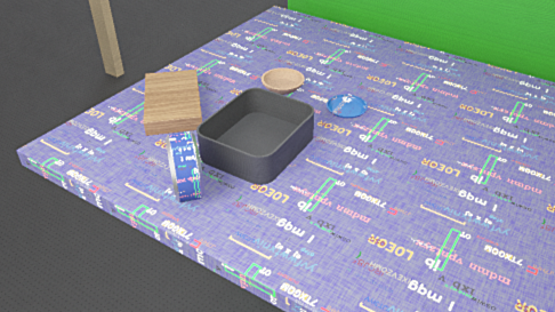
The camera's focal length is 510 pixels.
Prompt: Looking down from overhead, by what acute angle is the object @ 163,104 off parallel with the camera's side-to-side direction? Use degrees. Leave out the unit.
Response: 80

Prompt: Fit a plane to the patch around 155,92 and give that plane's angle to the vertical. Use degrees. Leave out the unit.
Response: 90

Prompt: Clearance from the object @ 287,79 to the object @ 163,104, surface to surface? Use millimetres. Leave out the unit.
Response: 104

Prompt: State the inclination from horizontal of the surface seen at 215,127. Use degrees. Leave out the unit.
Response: 90

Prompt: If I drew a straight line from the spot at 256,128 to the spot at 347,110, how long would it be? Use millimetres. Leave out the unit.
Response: 152

